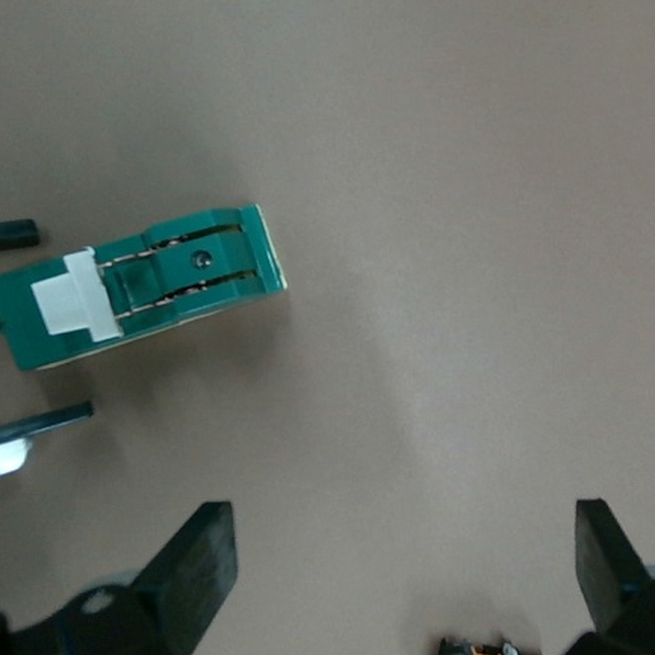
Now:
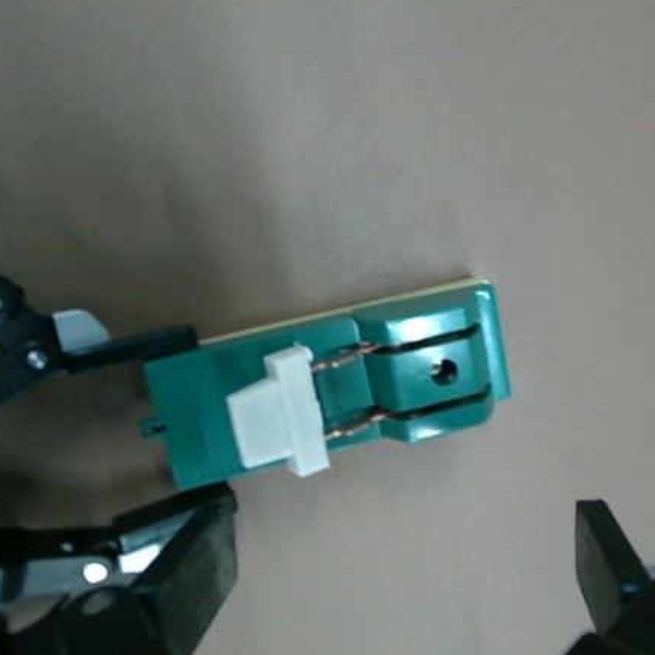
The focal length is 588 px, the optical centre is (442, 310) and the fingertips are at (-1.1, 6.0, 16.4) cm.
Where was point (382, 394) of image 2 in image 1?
[163, 282]
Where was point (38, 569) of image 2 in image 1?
out of view
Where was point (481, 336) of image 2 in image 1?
[241, 236]
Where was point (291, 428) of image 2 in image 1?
[84, 307]
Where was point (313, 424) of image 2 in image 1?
[102, 303]
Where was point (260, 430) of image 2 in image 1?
[60, 308]
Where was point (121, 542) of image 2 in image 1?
out of view
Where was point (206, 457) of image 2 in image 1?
[37, 343]
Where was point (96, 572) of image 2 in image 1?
out of view
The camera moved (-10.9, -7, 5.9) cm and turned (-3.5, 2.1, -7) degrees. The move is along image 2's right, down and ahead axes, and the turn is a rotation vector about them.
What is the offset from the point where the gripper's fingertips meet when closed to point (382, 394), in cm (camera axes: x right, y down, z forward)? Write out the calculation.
Same point in image 1: (163, 282)
Lens distortion: small
Without the rotation = (163, 282) rotated by (3.5, -2.1, 7) degrees = (142, 209)
Parallax in x = 142 - 382 = -240 px
Pixels from centre = 142 - 442 = -300 px
Depth = (focal length * move right - pixels from centre * move ahead) / parallax = (588 * (-10.9) - (-300) * 5.9) / (-240) = (-6409.2 - (-1770)) / (-240) = -4639.2 / (-240) = 19.3 cm
Right of the camera = (x - centre x) * depth / focal length = (382 - 442) * 19.3 / 588 = -2.0 cm
Down from the camera = (y - centre y) * depth / focal length = (394 - 310) * 19.3 / 588 = 2.8 cm
Offset = (right, down, depth) - fingertips = (-2.0, 2.8, 19.3) - (-1.1, 6.0, 16.4) = (-0.9, -3.2, 2.9) cm
Is that point where the fingertips would close? no
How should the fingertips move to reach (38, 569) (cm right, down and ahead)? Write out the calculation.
Same point in image 1: out of view, so can't triangulate
Estimated depth ~ 17.5 cm
Right of the camera ~ -12.2 cm
Down from the camera ~ 7.8 cm
Offset = (right, down, depth) - fingertips = (-12.2, 7.8, 17.5) - (-1.1, 6.0, 16.4) = (-11.1, 1.8, 1.1) cm
Is that point where the fingertips would close? no
